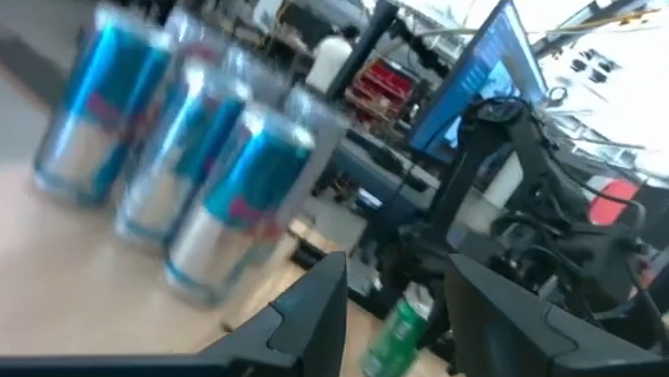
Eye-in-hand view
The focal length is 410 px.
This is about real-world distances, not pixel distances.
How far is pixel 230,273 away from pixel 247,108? 11.1 cm
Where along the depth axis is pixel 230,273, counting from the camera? 28.4 cm
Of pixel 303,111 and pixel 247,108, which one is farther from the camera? pixel 303,111
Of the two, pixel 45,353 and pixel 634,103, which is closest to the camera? pixel 45,353
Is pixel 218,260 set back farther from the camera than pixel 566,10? no
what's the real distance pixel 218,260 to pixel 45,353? 10.0 cm
